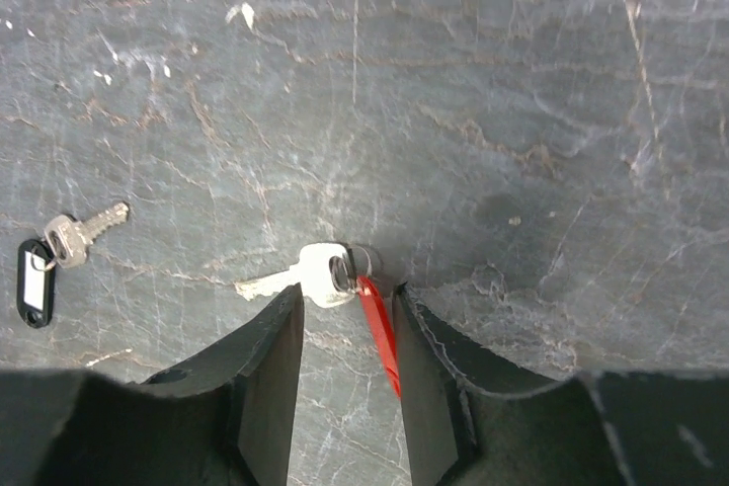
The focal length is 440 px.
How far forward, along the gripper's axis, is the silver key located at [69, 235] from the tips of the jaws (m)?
0.052 meters more.

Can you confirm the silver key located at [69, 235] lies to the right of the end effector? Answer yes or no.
No.

